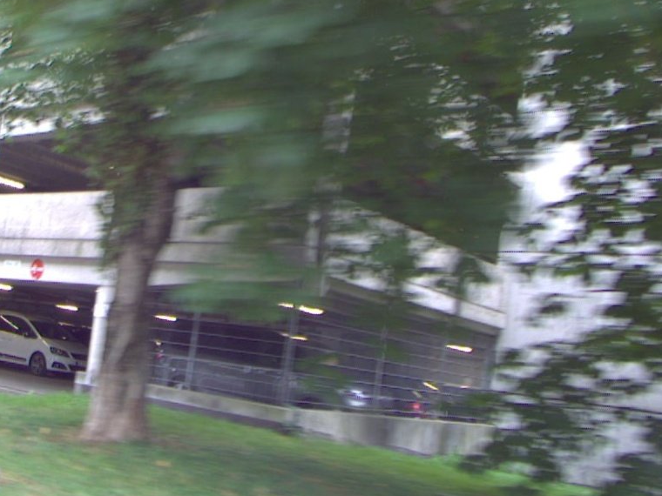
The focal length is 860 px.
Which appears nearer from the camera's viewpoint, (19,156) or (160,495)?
(160,495)

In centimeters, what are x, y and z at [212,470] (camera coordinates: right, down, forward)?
(-117, 215, 850)

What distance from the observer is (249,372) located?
13228 mm

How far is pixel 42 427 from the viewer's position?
956cm

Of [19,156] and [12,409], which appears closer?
[12,409]

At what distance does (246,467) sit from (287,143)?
583 centimetres

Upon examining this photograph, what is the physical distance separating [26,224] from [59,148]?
7676mm

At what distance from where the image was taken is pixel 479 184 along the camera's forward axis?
17.3ft

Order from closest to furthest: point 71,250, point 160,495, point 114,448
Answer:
point 160,495
point 114,448
point 71,250

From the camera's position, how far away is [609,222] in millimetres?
10074

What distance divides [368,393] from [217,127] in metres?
11.6

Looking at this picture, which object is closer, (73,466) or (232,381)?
(73,466)

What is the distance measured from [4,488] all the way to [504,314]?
13669 millimetres

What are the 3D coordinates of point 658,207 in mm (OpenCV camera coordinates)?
(3239, -342, 9712)

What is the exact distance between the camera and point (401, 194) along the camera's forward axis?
7.83m

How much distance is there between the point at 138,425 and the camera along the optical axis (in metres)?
8.87

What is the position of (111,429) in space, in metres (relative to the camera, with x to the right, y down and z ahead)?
(-2.31, 1.84, 8.80)

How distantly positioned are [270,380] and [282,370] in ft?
1.05

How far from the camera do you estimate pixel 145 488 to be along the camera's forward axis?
7531 mm

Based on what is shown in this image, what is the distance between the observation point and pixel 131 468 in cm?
799

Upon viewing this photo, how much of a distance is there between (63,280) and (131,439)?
764 cm

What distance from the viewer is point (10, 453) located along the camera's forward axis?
313 inches

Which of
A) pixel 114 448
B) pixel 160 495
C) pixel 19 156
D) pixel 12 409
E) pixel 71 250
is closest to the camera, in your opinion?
pixel 160 495
